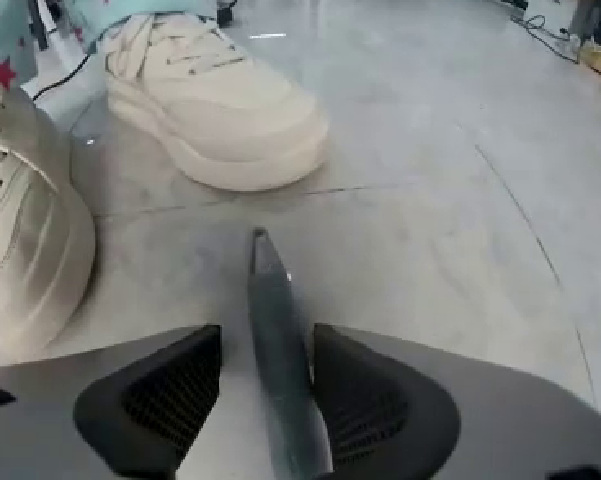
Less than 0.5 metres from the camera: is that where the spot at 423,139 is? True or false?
true
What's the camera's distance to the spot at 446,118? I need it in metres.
0.26 metres
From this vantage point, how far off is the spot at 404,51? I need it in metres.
0.36 metres
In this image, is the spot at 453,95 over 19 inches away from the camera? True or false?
false
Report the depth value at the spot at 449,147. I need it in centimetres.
24 centimetres
